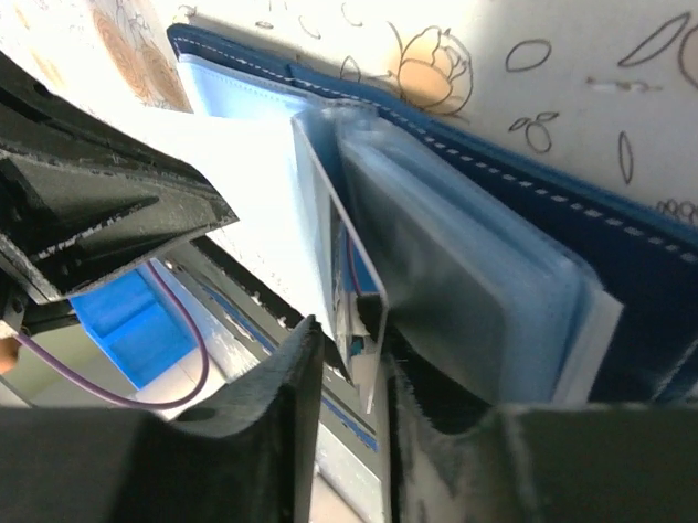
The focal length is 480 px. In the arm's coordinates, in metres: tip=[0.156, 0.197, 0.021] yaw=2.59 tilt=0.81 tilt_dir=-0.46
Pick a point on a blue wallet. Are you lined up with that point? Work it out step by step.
Blue wallet: at (690, 285)
Where the gripper would land if lowered vertically: (387, 287)
Offset right in the image ≈ 0.061 m
Offset up in the image ≈ 0.070 m
Image right, in the arm's axes = (cos(yaw), sin(yaw)) = (cos(2.59), sin(2.59)) = (-0.852, 0.524)
Image up, in the arm's axes = (-sin(yaw), cos(yaw)) = (-0.524, -0.852)
Move = offset right × image right + offset up × image up = 0.061 × (-0.852, 0.524) + 0.070 × (-0.524, -0.852) = (-0.089, -0.028) m
Goal = tip + move = (0.156, 0.197) + (-0.089, -0.028) = (0.067, 0.169) m
Length of the move = √((-0.089)² + (-0.028)²) = 0.093 m
Lined up (within 0.02 m)? 0.093 ≥ 0.02, so no
